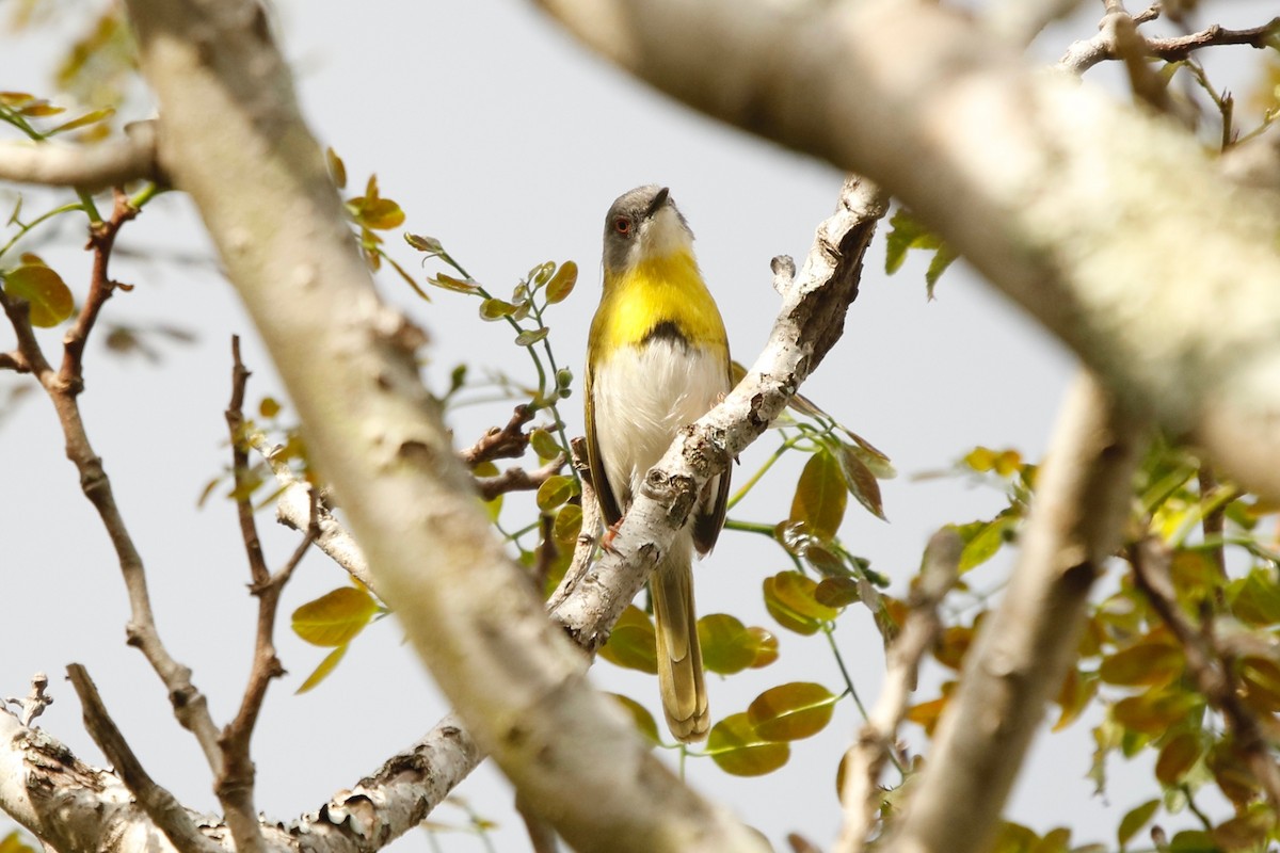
Can you estimate how long the bird is? (in cm) Roughly is fine. Spell it out. Answer: twelve centimetres
Any idea how wide the bird is? (in cm) Roughly is fine. Spell it out. Answer: three centimetres
distance camera the bird
(in cm) Roughly is fine. Spell it out. Answer: forty-two centimetres
